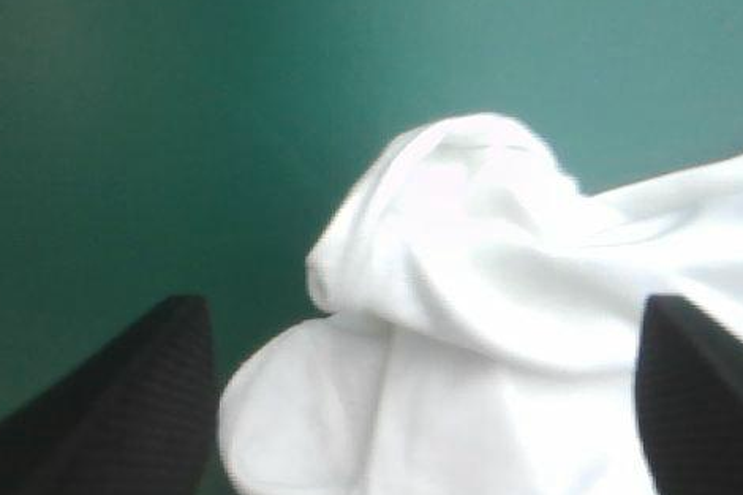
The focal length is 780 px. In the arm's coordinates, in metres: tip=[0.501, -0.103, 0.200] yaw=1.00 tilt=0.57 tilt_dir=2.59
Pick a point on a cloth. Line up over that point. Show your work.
Cloth: pixel (446, 419)
Where the gripper would land: (435, 331)
Offset right in the image ~ 0.003 m
Offset up in the image ~ -0.027 m
Image right, in the arm's axes = (cos(yaw), sin(yaw)) = (cos(1.00), sin(1.00)) = (0.540, 0.841)
Image up, in the arm's axes = (-sin(yaw), cos(yaw)) = (-0.841, 0.540)
Move = offset right * image right + offset up * image up = 0.003 * (0.540, 0.841) + (-0.027) * (-0.841, 0.540) = (0.024, -0.012) m
New position = tip + move = (0.501, -0.103) + (0.024, -0.012) = (0.525, -0.115) m
Distance to move = sqrt(0.024**2 + (-0.012)**2) = 0.027 m
Lined up before the move (within 0.02 m)? 0.027 >= 0.02, so no
